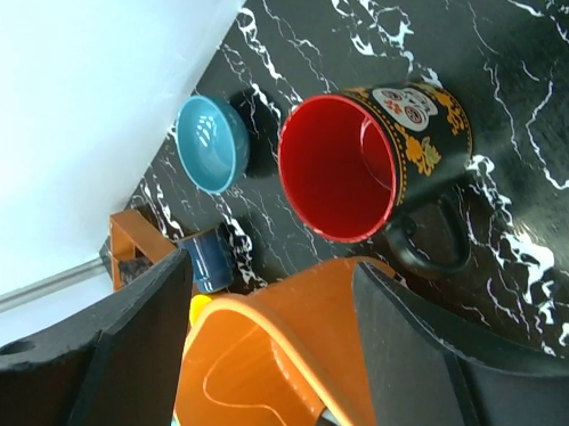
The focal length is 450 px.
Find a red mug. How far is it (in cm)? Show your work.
Position in the image: (342, 165)
Opposite edges: (280, 177), (457, 180)
Size in the image = sqrt((457 - 280)^2 + (180 - 177)^2) = 177 px
Real size: about 13.5 cm
Distance from the camera = focal length * real size / size in the image = 450 * 13.5 / 177 = 34.3 cm
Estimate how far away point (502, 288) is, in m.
0.360
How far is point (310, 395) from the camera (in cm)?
55.1
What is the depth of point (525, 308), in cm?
35.1
